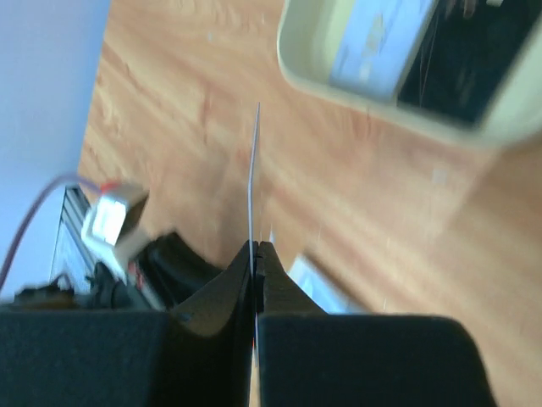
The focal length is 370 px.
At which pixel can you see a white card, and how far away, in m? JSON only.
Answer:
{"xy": [382, 42], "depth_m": 0.248}

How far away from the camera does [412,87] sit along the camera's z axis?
235 mm

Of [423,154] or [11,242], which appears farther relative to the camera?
[11,242]

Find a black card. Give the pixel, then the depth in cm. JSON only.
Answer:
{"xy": [469, 59], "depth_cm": 21.0}

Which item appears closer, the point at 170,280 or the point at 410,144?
the point at 410,144

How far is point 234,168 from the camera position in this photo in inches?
14.84

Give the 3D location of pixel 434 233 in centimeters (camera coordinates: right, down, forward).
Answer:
(10.8, 2.0, 23.8)

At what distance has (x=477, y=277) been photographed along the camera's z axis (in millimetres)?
221

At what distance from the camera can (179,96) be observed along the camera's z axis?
1.456 feet

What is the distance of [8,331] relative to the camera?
3.2cm

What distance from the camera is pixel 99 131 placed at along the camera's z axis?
0.619 meters

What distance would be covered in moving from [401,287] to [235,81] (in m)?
0.252

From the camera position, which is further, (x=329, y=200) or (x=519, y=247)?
(x=329, y=200)

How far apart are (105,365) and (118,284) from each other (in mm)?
332

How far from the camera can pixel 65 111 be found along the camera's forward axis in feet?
2.135

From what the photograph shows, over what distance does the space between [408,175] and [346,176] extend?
0.050 m

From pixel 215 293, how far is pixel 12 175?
28.87 inches

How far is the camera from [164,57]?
0.466 m

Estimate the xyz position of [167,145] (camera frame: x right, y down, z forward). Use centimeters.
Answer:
(-13.3, -7.5, 46.8)
